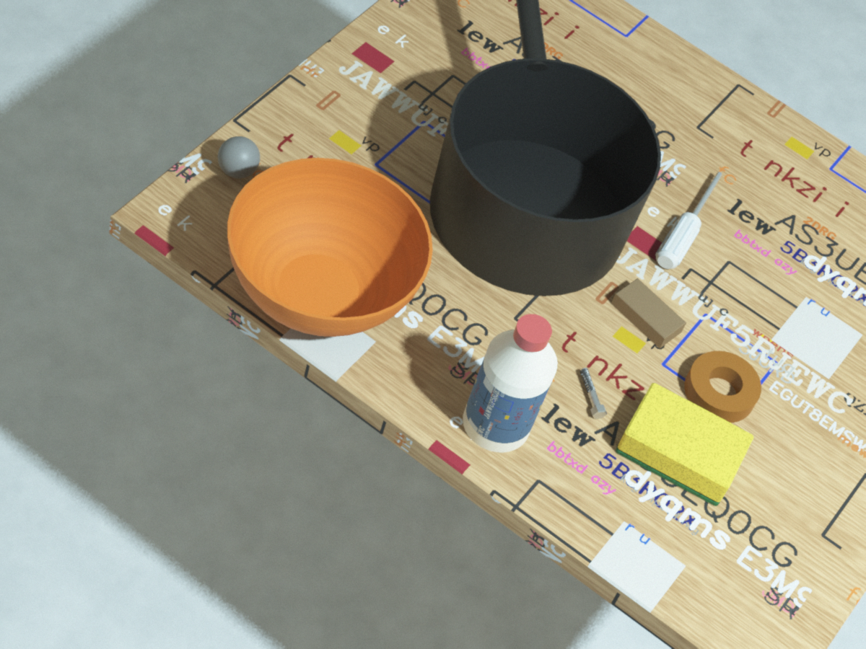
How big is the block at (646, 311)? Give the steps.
Real size ≈ 6.8 cm
Opposite edges: (622, 288), (674, 337)
Apparent size = √((674 - 622)² + (337 - 288)²) = 71 px
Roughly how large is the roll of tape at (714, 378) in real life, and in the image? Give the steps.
Real size ≈ 6.7 cm
Opposite edges: (691, 366), (757, 401)
Apparent size = √((757 - 691)² + (401 - 366)²) = 75 px
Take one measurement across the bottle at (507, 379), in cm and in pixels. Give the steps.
Real size ≈ 5.9 cm
Opposite edges: (480, 369), (545, 395)
Apparent size = √((545 - 480)² + (395 - 369)²) = 70 px
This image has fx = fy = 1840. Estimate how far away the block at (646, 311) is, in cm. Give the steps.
Distance = focal length × real size / apparent size = 1840 × 6.8 / 71 = 176.2 cm
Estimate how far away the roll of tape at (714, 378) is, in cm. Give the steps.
Distance = focal length × real size / apparent size = 1840 × 6.7 / 75 = 164.4 cm
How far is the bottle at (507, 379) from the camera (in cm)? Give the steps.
Distance = focal length × real size / apparent size = 1840 × 5.9 / 70 = 155.1 cm
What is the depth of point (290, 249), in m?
1.697
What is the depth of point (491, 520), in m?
2.287
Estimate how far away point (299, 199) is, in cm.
169.4
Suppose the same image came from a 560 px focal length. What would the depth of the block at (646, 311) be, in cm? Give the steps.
Distance = focal length × real size / apparent size = 560 × 6.8 / 71 = 53.6 cm
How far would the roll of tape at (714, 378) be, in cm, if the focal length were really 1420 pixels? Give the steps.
Distance = focal length × real size / apparent size = 1420 × 6.7 / 75 = 126.9 cm
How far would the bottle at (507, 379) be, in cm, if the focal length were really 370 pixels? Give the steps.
Distance = focal length × real size / apparent size = 370 × 5.9 / 70 = 31.2 cm
